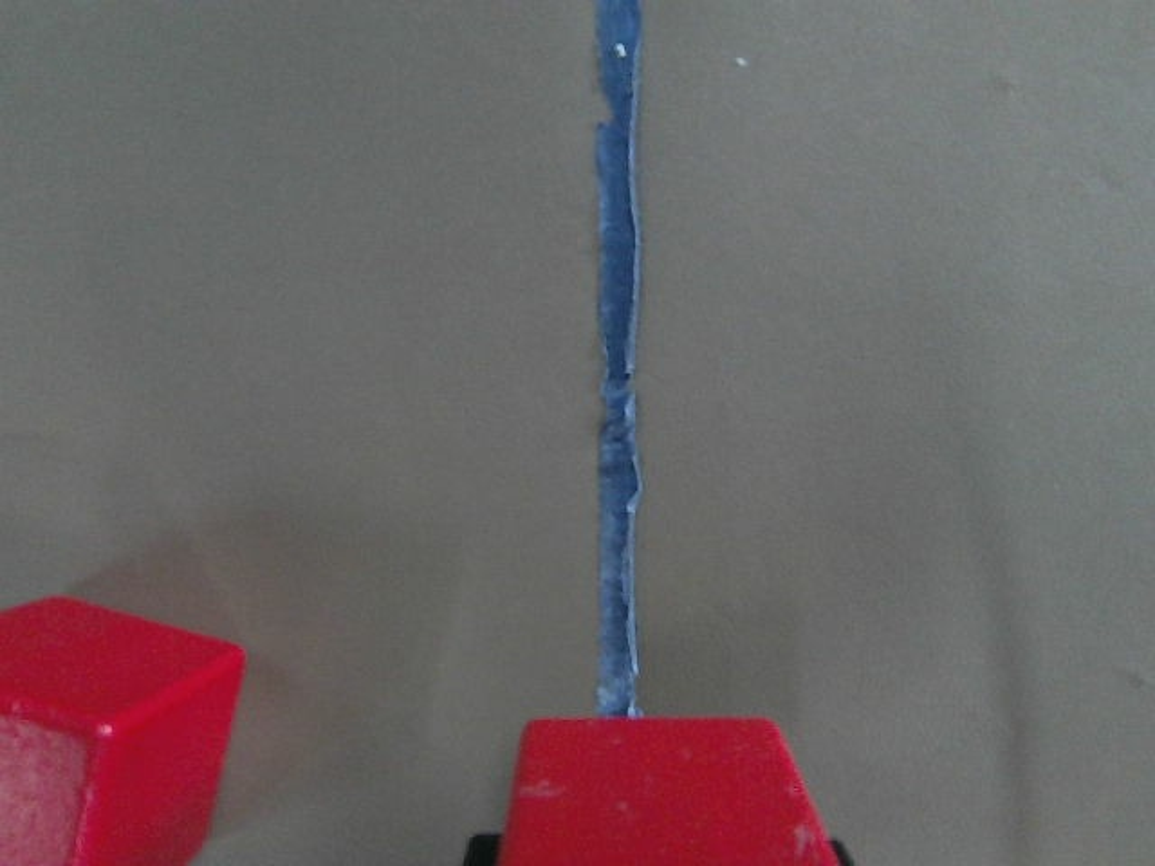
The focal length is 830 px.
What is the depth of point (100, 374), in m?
0.193
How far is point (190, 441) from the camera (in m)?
0.192
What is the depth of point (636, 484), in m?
0.182
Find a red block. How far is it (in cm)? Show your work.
Location: (610, 792)
Edge pixels: (513, 792), (805, 792)
Size in pixels = 805 - 513 = 292 px
Real size ≈ 4.5 cm
Distance = focal length × real size / size in pixels = 830 × 4.5 / 292 = 12.8 cm
